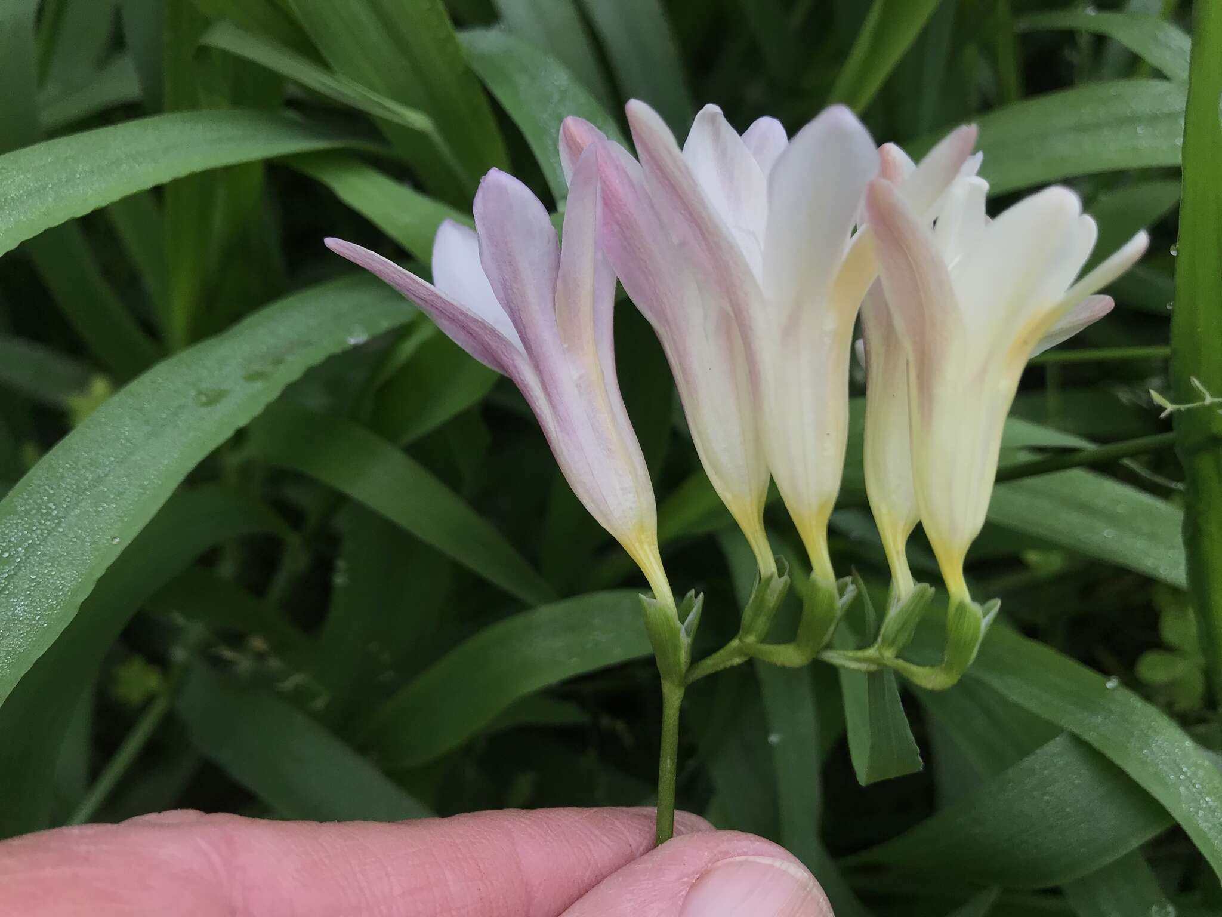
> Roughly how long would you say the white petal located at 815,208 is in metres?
0.019
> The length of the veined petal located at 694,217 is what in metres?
0.024
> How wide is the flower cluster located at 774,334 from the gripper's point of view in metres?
0.068
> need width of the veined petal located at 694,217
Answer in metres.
0.011
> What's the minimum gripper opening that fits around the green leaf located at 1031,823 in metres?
0.021
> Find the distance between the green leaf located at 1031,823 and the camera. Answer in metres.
0.136
